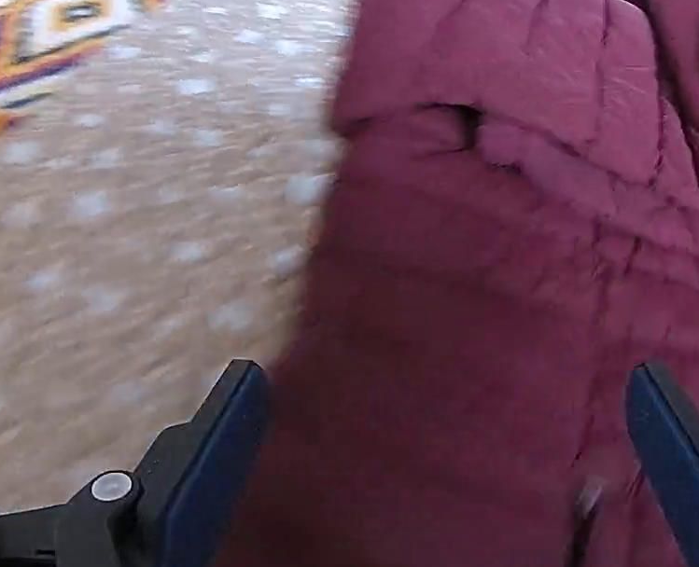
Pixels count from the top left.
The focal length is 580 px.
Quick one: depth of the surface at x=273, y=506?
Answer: 147 mm
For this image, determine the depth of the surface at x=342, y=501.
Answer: 149 mm
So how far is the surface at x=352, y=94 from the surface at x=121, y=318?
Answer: 133 mm
